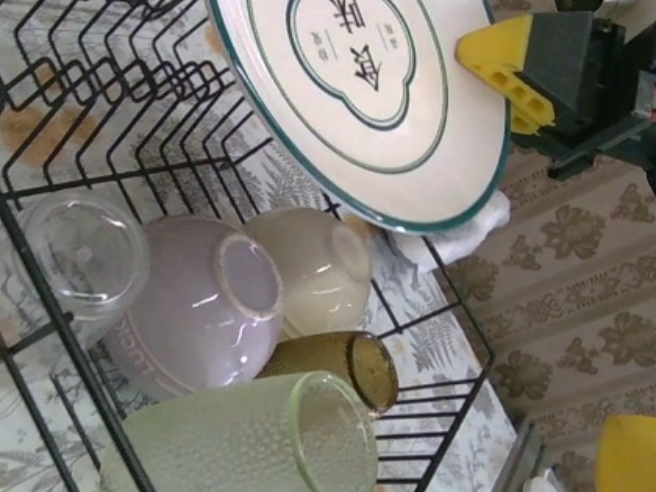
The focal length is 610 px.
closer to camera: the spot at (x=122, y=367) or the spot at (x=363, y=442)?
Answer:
the spot at (x=363, y=442)
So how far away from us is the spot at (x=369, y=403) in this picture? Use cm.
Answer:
35.0 centimetres
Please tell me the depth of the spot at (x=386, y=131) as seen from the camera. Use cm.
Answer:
28.6 centimetres
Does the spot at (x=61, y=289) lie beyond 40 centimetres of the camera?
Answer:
no
